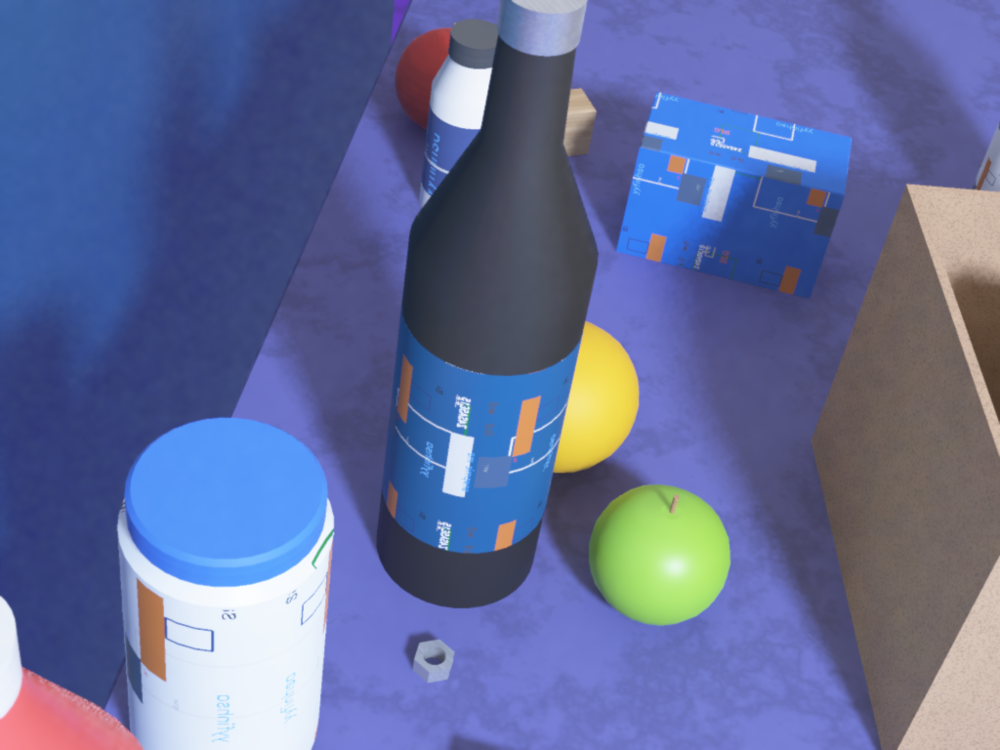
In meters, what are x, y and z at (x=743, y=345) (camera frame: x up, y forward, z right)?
(0.017, 0.897, 0.136)

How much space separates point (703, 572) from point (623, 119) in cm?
41.6

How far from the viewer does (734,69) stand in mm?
1103

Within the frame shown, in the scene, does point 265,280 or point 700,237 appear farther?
point 265,280

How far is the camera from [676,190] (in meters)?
0.904

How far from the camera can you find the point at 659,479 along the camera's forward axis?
32.10 inches

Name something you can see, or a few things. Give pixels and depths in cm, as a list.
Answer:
- bottle (490, 331): 62.1 cm
- box (734, 194): 89.7 cm

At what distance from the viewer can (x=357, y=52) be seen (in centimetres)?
184.0

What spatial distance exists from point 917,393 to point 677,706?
6.87 inches

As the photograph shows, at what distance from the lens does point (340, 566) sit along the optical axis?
0.749 m

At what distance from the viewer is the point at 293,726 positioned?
63.5 cm

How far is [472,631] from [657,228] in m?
0.297

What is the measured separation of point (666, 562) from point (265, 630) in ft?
0.672

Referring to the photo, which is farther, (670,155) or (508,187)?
(670,155)

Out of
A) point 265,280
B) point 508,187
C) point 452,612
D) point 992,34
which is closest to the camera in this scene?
point 508,187

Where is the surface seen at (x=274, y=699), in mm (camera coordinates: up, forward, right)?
(-124, 612, -86)

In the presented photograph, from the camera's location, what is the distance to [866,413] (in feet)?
2.508

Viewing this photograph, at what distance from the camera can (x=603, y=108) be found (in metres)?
1.049
